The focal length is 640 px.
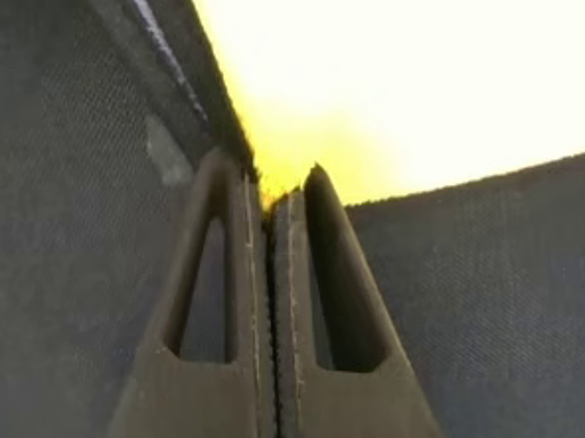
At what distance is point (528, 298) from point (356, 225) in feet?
0.28

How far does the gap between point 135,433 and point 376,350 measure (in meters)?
0.04

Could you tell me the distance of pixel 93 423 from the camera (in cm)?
22.4

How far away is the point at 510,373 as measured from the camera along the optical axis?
29.1cm

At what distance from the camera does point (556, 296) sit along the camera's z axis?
0.29 metres

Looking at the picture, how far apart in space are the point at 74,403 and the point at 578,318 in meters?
0.22

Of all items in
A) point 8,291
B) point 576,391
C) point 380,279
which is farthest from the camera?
point 576,391

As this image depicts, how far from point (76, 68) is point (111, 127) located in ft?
0.08

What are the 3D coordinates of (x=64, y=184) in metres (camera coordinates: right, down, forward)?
(-0.079, -0.012, 0.213)

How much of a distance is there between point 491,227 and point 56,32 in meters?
0.19

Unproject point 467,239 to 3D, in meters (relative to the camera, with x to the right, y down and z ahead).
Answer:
(0.070, 0.009, 0.276)

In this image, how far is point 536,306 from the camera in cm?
29.2

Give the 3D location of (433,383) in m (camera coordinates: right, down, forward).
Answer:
(0.057, 0.069, 0.277)

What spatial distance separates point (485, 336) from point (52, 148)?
19.2cm

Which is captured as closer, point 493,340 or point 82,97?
point 82,97

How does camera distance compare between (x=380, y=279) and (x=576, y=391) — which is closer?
(x=380, y=279)

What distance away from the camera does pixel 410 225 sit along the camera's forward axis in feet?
0.87

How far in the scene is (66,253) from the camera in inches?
8.46

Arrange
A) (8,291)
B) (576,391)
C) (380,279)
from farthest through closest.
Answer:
1. (576,391)
2. (380,279)
3. (8,291)

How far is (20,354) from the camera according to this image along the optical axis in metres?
0.21

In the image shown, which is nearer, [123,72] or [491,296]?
[123,72]

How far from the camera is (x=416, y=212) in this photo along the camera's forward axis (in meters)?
0.27

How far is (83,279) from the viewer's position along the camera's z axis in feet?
0.72
